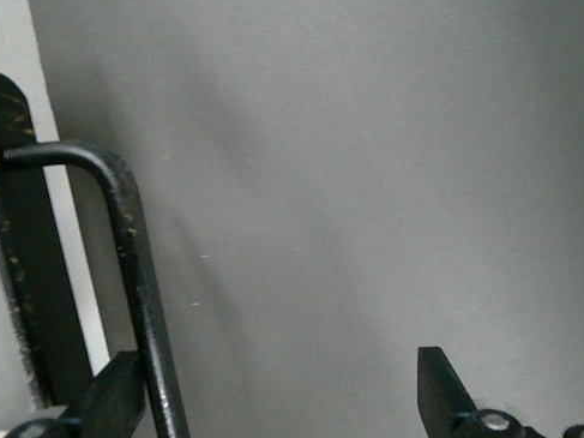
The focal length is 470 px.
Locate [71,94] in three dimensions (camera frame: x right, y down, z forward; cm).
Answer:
(-13.1, -7.4, 27.8)

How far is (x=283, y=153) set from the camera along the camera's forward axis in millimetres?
284

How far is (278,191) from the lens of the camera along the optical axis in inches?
11.38

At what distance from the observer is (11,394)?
13.1 centimetres

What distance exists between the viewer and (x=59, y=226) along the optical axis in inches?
6.21

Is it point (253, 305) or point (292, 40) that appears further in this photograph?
point (253, 305)

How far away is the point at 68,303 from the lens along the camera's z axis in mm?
157

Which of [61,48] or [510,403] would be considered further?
[510,403]

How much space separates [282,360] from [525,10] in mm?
267

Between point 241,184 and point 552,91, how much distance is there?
0.200 metres

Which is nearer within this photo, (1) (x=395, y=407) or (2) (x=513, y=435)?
(2) (x=513, y=435)

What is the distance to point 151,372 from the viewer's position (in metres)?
0.139

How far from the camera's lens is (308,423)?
0.321m

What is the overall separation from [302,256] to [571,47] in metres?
0.209

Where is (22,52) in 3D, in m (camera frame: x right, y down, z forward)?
(-0.088, -0.054, 0.152)

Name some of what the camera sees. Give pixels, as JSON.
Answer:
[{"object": "black wire handle", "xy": [134, 269]}]

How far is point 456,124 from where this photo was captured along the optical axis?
0.280 metres

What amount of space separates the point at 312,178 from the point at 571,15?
184 mm
